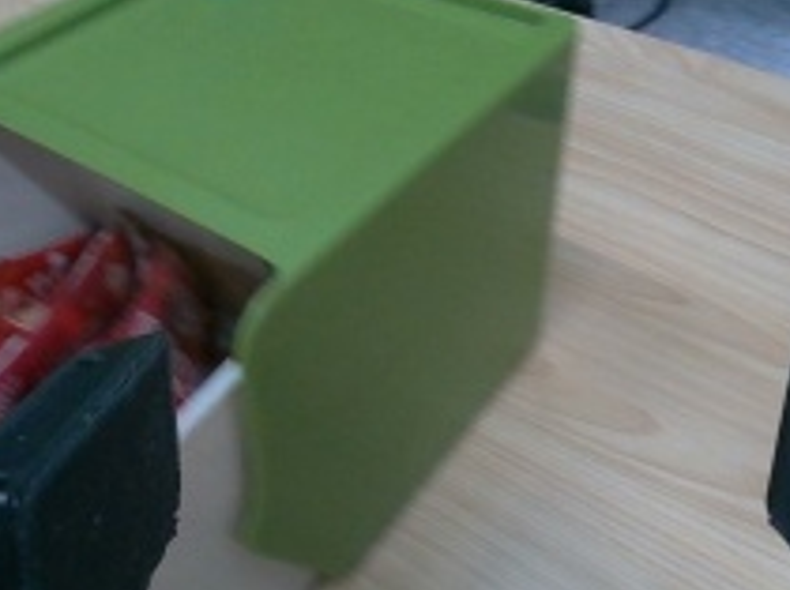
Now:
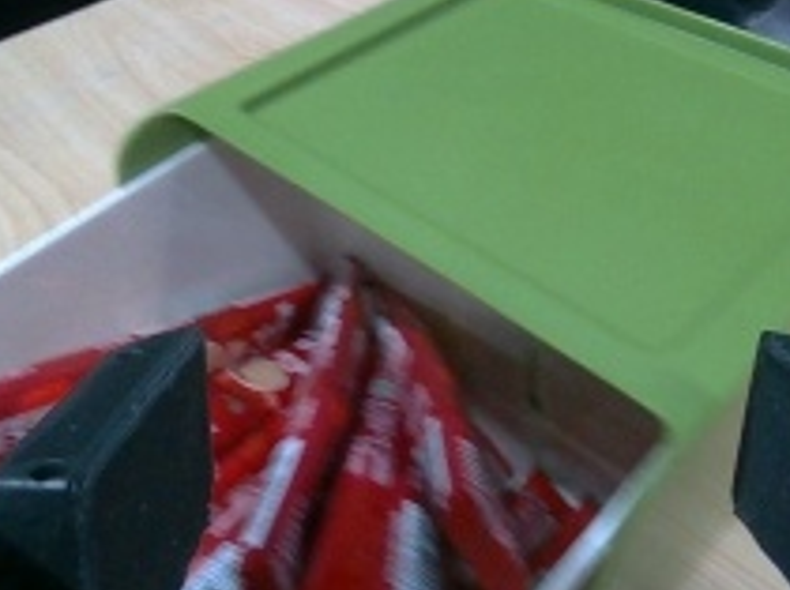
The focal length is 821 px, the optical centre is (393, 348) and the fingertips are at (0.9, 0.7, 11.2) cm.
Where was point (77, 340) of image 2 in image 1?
out of view
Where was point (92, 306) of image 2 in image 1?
out of view
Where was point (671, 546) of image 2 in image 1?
[403, 422]
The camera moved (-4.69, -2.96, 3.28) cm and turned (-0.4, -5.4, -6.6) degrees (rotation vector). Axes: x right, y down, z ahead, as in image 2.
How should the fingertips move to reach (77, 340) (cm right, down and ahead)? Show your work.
In image 1: out of view, so can't triangulate
Depth by eye ≈ 19.7 cm
Right of the camera = (x - centre x) · depth / focal length = (77 - 393) · 19.7 / 821 = -7.6 cm
Down from the camera = (y - centre y) · depth / focal length = (340 - 348) · 19.7 / 821 = -0.2 cm
Offset = (right, down, depth) - fingertips = (-7.6, -0.2, 19.7) - (0.9, 0.7, 11.2) = (-8.5, -0.9, 8.5) cm
Between the fingers? no
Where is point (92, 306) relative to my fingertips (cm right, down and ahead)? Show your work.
In image 1: out of view, so can't triangulate
Depth by eye ≈ 19.6 cm
Right of the camera = (x - centre x) · depth / focal length = (92 - 393) · 19.6 / 821 = -7.2 cm
Down from the camera = (y - centre y) · depth / focal length = (306 - 348) · 19.6 / 821 = -1.0 cm
Offset = (right, down, depth) - fingertips = (-7.2, -1.0, 19.6) - (0.9, 0.7, 11.2) = (-8.1, -1.7, 8.4) cm
Between the fingers? no
